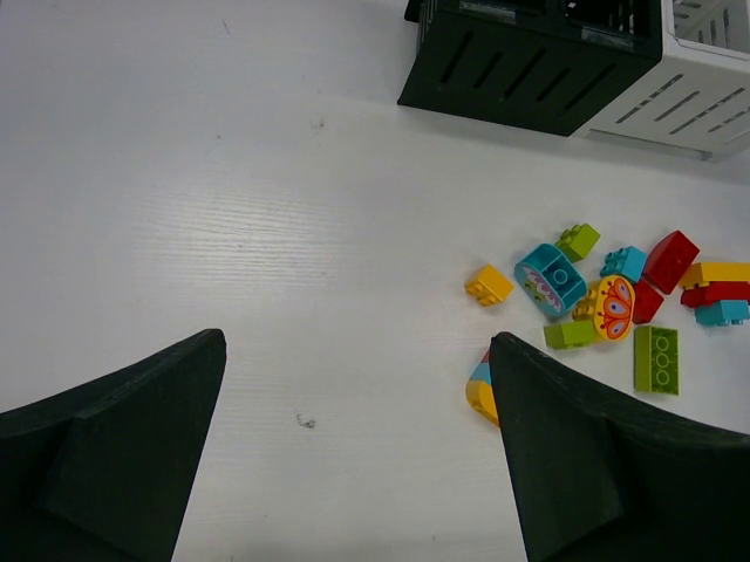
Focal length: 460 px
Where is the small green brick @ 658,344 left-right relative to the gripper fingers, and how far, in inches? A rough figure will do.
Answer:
right 11 inches
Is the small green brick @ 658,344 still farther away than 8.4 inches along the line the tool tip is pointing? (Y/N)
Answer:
N
